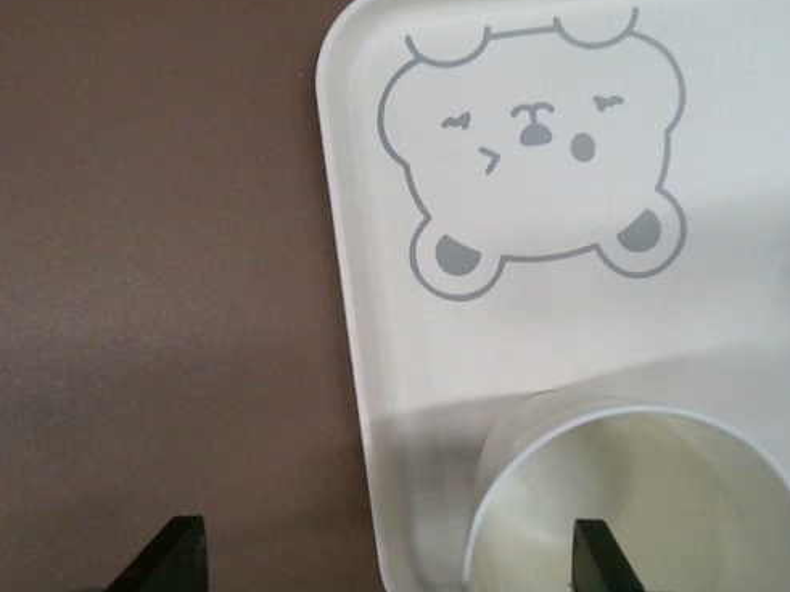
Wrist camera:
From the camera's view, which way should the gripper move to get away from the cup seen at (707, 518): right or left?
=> left
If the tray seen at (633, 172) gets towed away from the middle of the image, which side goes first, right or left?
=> right
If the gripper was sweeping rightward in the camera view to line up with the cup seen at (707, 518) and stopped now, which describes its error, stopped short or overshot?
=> stopped short
